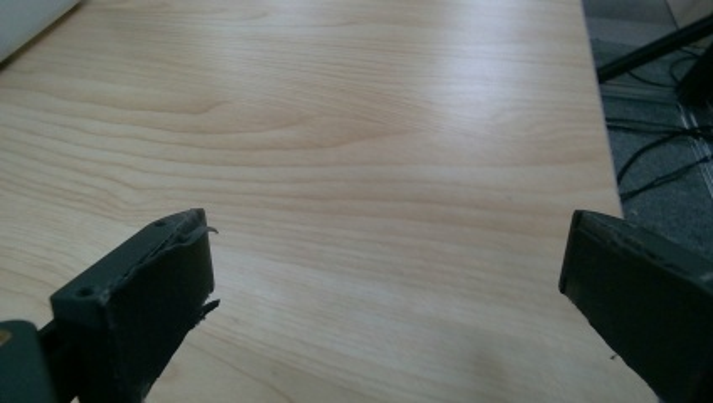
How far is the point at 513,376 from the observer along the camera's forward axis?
0.116 metres

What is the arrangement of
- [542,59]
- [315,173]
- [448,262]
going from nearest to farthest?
[448,262]
[315,173]
[542,59]

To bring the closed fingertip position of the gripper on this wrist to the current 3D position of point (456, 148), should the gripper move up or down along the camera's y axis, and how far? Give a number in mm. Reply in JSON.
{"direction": "up", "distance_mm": 32}

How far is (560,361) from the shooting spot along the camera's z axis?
118mm

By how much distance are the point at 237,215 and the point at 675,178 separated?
44.35 inches

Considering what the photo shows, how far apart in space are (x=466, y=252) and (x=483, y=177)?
40mm

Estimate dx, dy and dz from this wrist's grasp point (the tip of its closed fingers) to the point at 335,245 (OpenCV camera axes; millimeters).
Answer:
(-17, 11, 33)

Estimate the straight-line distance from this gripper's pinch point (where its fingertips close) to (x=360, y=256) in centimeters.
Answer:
3.5

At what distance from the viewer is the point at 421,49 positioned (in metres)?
0.224

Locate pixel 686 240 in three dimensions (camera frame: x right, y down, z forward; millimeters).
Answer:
(732, 88, 802)

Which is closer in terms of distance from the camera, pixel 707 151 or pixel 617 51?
pixel 707 151

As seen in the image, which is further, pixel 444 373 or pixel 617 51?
pixel 617 51

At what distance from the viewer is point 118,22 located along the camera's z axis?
0.259 m

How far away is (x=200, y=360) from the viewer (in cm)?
12.2

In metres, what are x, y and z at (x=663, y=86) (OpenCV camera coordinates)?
(0.933, -0.348, 1.101)

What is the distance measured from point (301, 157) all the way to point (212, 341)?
8.9 centimetres

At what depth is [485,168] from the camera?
0.167 m

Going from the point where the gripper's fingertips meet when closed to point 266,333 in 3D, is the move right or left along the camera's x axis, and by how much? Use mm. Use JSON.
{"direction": "left", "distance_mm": 40}

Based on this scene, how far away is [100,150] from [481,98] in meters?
0.199

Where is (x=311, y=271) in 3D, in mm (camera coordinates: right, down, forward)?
(-17, 27, 140)

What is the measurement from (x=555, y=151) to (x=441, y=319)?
3.98 inches

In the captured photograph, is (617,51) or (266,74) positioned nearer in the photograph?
(266,74)

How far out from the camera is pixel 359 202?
158mm

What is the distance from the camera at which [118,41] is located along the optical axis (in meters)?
0.245

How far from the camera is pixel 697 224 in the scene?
823mm

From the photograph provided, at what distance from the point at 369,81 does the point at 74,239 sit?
0.528ft

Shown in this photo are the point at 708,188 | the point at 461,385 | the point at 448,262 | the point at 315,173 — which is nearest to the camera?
the point at 461,385
